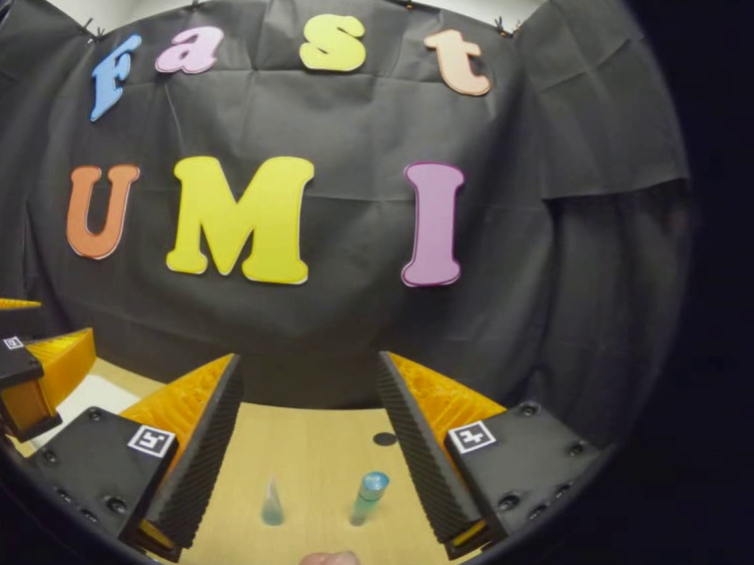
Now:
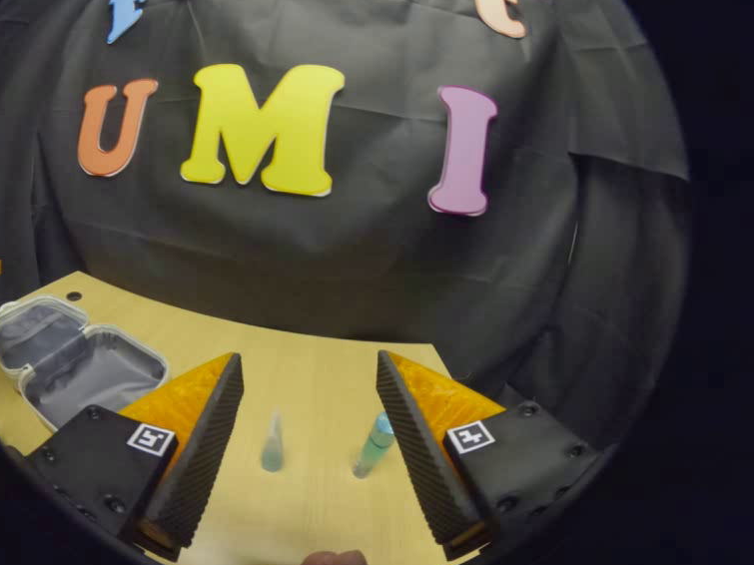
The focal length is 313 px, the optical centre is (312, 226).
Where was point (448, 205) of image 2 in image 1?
[421, 278]
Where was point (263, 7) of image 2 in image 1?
[235, 94]
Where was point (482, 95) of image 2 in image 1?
[448, 166]
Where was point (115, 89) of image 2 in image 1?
[100, 172]
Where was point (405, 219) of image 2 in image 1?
[380, 298]
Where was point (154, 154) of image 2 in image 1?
[139, 241]
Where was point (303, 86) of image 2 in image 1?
[275, 180]
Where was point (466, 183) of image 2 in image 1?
[438, 254]
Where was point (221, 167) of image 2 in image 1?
[203, 258]
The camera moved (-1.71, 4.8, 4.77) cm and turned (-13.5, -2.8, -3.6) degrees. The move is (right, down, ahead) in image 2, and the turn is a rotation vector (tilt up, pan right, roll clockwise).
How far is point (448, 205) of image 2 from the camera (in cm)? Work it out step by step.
Match in image 1: (421, 278)
Lens distortion: too large to triangulate
Depth by eye: about 63.5 cm
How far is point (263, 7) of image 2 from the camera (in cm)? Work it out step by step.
Match in image 1: (235, 94)
Lens distortion: too large to triangulate
Depth by eye: about 60.7 cm
